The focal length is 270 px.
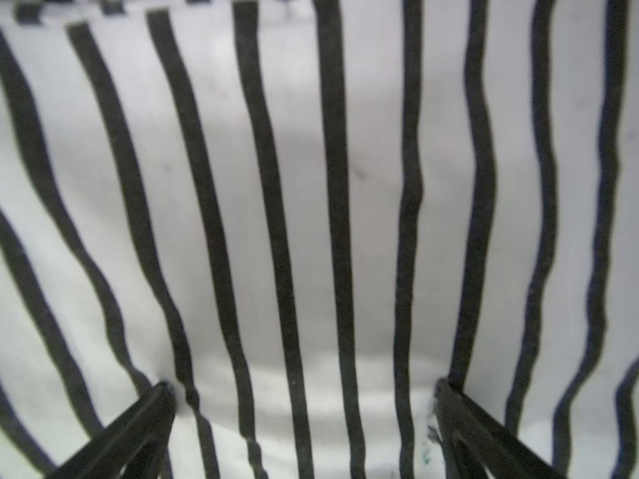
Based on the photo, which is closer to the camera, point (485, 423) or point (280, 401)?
point (485, 423)

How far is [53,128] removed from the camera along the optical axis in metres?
0.070

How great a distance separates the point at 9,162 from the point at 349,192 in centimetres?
9.4

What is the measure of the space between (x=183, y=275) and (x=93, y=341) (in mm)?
40

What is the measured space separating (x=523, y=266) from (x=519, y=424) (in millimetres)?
62

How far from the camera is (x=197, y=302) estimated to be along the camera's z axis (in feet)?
0.285

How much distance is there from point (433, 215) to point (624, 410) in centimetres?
10.8

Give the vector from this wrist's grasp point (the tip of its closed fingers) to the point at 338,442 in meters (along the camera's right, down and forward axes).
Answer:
(0.008, 0.021, 0.008)

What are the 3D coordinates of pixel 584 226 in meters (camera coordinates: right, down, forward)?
(0.082, -0.004, 0.084)

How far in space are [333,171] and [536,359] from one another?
0.096 meters

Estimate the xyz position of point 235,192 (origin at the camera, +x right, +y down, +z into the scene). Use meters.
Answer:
(-0.025, -0.013, 0.078)

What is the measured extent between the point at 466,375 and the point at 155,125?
0.125 metres

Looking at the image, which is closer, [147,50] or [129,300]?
[147,50]

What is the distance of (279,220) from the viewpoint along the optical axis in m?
0.081

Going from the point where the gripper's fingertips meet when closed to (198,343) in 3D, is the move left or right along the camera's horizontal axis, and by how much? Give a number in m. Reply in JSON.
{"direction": "left", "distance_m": 0.040}

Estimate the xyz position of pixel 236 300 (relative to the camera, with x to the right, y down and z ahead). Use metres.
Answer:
(-0.027, 0.018, 0.087)

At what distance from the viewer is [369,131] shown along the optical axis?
0.075m

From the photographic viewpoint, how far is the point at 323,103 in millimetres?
73

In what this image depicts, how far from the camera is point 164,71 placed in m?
0.067

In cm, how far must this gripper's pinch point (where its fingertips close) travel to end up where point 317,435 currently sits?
2.0

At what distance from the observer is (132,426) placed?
0.070 m

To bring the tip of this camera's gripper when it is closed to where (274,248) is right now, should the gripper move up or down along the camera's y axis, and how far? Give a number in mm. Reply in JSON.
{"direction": "up", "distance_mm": 48}

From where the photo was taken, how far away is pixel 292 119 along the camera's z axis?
0.241 ft

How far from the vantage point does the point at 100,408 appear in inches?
3.77

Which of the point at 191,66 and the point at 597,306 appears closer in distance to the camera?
the point at 191,66
